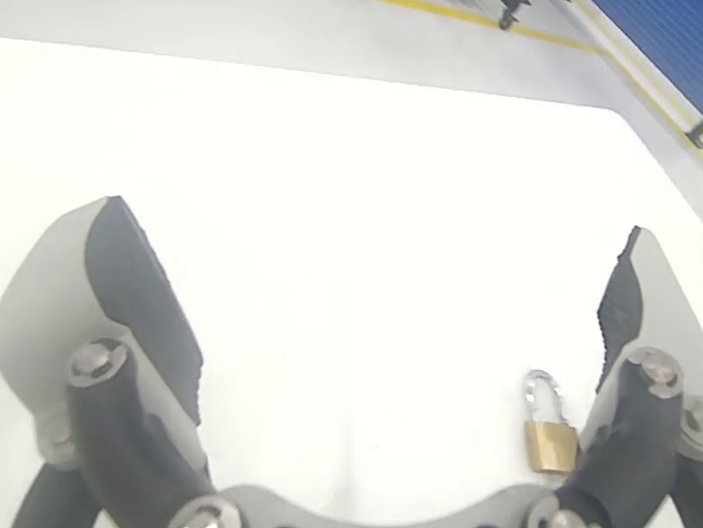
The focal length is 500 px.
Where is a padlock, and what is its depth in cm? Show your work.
Pixel: (553, 441)
Endpoints: (548, 374), (553, 472)
Apparent size = sqrt((553 - 548)**2 + (472 - 374)**2) = 98 px
Actual size ~ 7.4 cm
Depth = focal length * actual size / apparent size = 500 * 7.4 / 98 = 37.8 cm
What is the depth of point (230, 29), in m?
1.572
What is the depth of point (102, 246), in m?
0.091
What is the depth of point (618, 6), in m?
3.526
